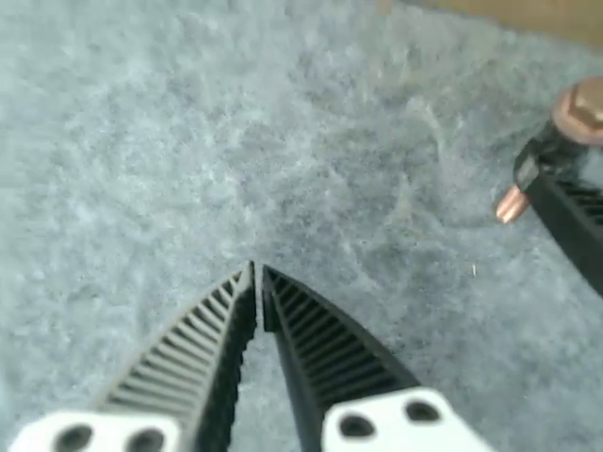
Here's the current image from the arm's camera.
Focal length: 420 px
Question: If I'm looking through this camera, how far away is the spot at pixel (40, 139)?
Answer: Approximately 18.8 centimetres.

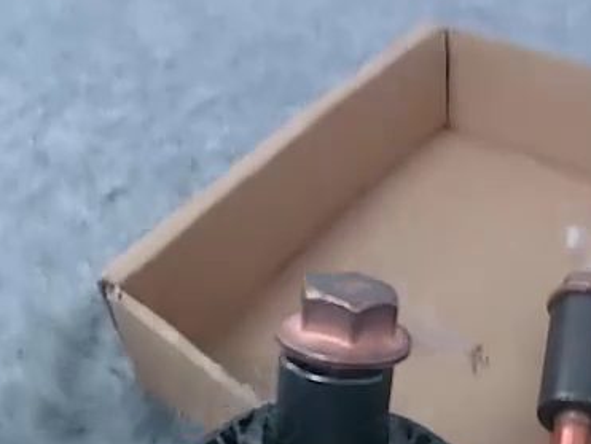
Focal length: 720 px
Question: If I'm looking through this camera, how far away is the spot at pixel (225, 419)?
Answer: Approximately 16.4 centimetres.

